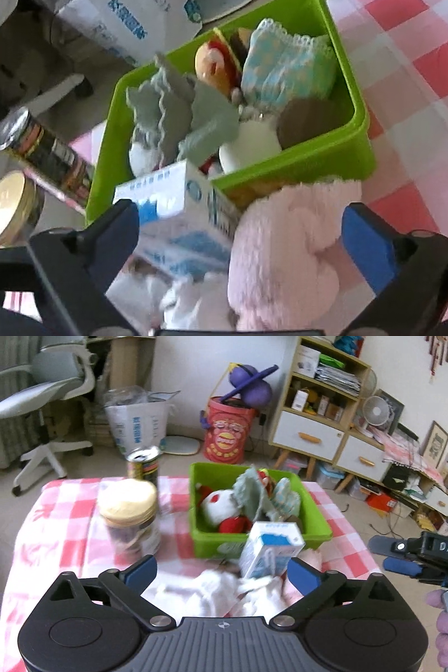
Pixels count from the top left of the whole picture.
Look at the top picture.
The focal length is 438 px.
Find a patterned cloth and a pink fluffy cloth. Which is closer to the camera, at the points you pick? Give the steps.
Patterned cloth: pixel (287, 65), depth ~ 36.7 cm
Pink fluffy cloth: pixel (281, 252), depth ~ 24.8 cm
Depths: 24.8 < 36.7
Closer: pink fluffy cloth
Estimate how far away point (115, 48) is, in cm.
123.4
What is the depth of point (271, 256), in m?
0.245
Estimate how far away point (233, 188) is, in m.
0.308
